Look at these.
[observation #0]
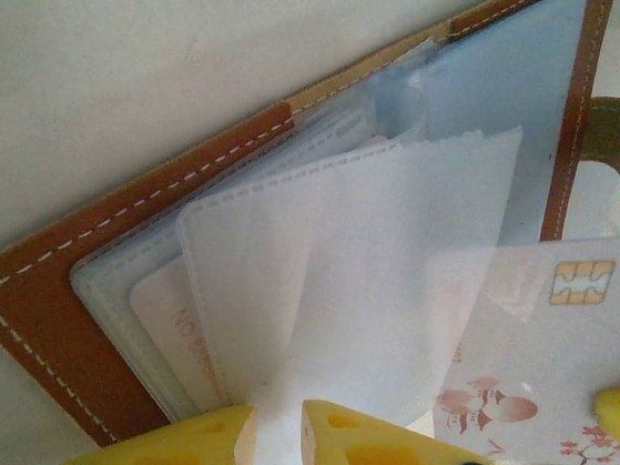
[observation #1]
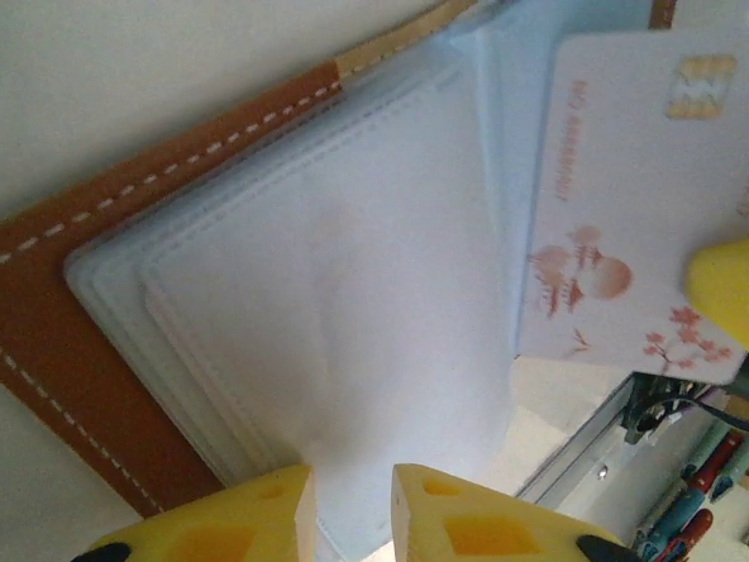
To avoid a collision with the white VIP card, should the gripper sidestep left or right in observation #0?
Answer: right
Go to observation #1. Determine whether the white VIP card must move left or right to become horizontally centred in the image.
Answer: left
